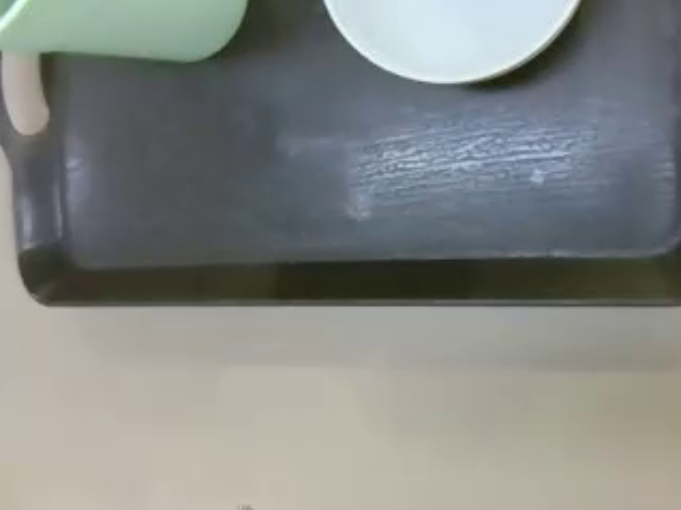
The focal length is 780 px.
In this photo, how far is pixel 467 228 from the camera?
364mm

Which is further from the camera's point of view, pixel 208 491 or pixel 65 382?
pixel 65 382

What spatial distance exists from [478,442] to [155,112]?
24.9 centimetres

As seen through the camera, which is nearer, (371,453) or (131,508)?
(371,453)

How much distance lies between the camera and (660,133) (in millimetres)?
327

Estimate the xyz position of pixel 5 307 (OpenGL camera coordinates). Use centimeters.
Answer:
(-22.6, -3.1, -49.1)

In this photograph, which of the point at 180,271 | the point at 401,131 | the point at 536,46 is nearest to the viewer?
the point at 536,46

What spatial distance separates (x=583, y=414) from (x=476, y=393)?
54 millimetres

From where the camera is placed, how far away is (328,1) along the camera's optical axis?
1.052ft

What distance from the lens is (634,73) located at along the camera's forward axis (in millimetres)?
328

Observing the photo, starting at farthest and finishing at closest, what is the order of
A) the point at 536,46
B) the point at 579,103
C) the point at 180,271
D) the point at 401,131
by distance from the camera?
the point at 180,271 > the point at 401,131 > the point at 579,103 > the point at 536,46

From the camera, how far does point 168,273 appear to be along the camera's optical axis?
427 mm

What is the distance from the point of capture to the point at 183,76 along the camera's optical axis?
416 millimetres

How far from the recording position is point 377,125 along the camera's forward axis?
1.235 feet

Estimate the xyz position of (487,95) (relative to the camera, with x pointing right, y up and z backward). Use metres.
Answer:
(0.067, 0.075, -0.355)

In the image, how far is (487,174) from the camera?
1.176ft

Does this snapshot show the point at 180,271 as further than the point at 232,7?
Yes

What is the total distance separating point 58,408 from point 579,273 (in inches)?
13.28

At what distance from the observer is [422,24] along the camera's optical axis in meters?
0.344

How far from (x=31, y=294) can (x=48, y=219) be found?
46mm

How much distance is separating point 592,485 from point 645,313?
9.0 centimetres

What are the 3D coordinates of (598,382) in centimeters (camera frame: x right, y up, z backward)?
(12.1, -6.0, -34.9)

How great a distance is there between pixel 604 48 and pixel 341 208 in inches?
5.86
